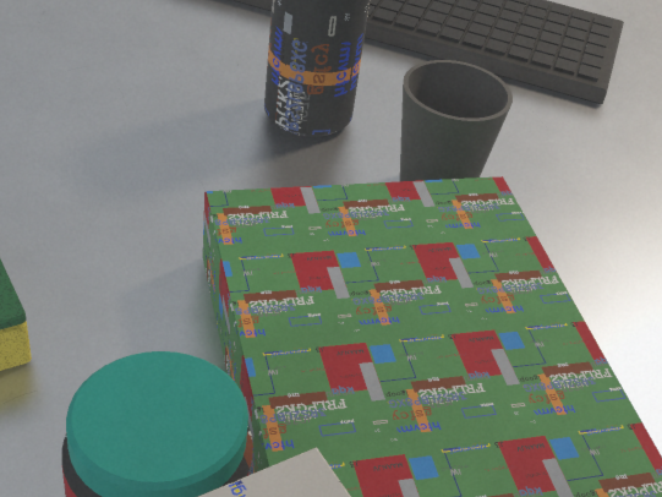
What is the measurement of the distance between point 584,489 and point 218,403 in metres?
0.177

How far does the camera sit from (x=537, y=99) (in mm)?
775

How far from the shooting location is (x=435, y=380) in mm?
471

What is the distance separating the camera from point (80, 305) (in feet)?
1.815

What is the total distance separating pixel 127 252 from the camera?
1.934 feet

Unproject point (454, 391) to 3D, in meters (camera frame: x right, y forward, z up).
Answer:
(0.059, 0.468, -0.068)

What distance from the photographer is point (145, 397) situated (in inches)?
14.08

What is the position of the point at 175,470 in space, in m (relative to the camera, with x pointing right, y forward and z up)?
(-0.052, 0.335, -0.075)

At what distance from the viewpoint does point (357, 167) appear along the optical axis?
680mm

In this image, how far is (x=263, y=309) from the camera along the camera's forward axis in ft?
1.624

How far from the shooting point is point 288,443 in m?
0.434

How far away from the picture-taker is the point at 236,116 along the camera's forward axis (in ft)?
2.325

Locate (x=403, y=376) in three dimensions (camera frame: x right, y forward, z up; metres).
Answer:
(0.034, 0.471, -0.061)
